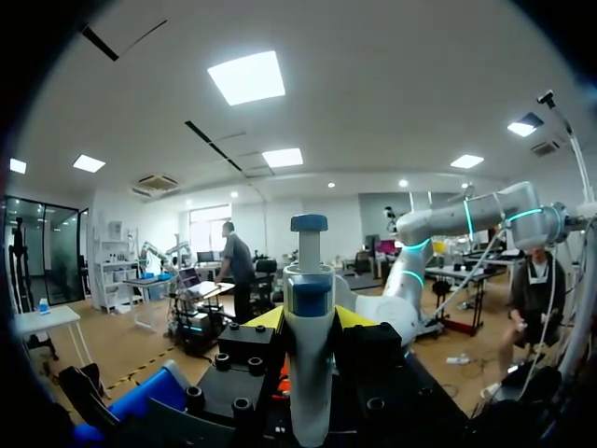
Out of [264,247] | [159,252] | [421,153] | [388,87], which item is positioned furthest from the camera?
[264,247]

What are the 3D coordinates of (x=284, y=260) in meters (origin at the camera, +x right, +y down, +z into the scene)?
(-0.557, 0.636, 4.566)

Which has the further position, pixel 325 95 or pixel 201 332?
pixel 201 332

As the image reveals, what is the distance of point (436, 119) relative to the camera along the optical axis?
1.833m

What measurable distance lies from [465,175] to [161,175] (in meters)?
6.750

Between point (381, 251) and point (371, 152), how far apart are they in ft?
9.579

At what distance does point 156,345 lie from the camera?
1624 mm

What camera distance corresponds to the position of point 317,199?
540.7 centimetres

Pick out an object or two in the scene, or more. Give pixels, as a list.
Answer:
- pipette (310, 281)

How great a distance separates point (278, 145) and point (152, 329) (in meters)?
3.369

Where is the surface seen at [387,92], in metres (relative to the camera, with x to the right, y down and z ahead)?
(0.815, -1.444, 1.534)

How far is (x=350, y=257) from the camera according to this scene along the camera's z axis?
17.219 ft

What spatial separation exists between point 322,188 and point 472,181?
420.4cm

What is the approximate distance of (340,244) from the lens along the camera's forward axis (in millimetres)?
5290

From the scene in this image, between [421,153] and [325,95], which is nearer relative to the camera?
[325,95]

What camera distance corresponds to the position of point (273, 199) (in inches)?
212.04

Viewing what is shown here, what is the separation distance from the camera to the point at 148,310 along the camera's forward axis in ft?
6.710

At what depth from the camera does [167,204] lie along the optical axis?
4.490 m
